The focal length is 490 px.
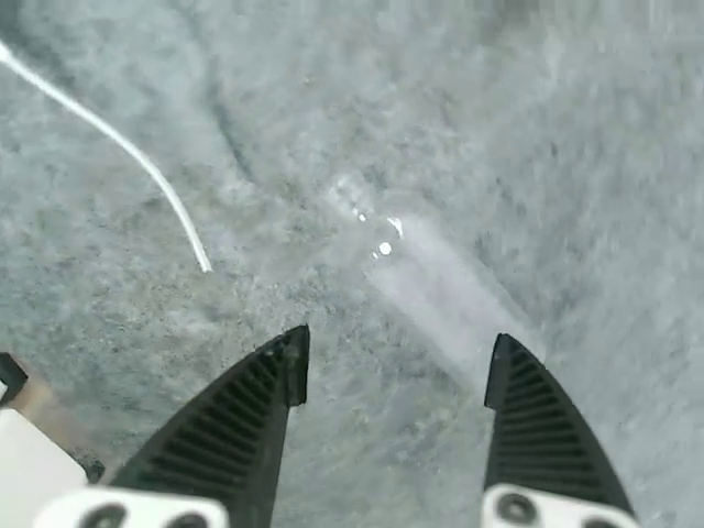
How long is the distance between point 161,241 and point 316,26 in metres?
0.105

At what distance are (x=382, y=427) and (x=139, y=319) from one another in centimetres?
12.4

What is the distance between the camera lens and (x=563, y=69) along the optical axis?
0.215 metres

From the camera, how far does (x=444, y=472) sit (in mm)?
257

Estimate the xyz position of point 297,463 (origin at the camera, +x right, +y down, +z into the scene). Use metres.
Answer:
(-0.032, 0.098, 0.244)

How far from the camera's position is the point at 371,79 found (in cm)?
20.1

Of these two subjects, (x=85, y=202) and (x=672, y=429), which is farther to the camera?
(x=672, y=429)

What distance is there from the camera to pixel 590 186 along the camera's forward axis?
22.9 centimetres

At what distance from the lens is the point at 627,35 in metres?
0.216

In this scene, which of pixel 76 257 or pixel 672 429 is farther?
pixel 672 429

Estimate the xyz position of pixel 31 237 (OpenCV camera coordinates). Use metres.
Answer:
(-0.129, -0.011, 0.193)

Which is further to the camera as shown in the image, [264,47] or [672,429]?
[672,429]

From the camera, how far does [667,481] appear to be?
0.952 feet

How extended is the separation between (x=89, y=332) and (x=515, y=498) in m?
0.190

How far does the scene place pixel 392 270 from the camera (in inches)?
8.90

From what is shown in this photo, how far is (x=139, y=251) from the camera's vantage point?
0.665 ft

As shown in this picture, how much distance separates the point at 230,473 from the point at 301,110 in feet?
0.495

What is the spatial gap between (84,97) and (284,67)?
7.5 cm

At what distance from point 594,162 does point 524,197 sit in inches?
1.42

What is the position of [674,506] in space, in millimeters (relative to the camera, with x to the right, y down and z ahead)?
(188, 145, 297)

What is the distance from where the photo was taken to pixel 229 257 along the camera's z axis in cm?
21.0
